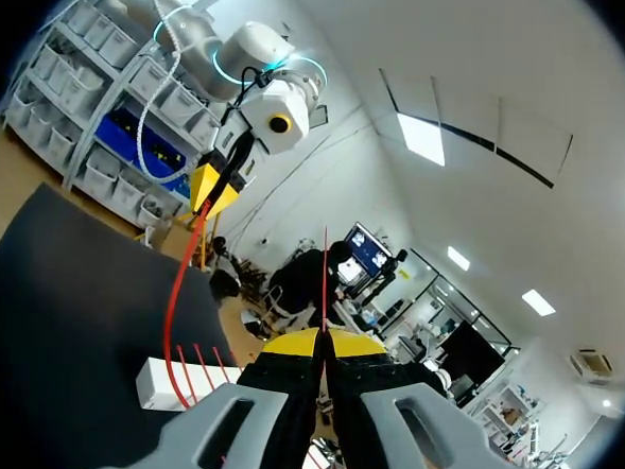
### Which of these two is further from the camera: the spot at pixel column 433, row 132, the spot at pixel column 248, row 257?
the spot at pixel column 248, row 257

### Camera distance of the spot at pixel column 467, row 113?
4.2ft

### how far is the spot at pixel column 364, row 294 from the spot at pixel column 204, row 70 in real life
11.3ft

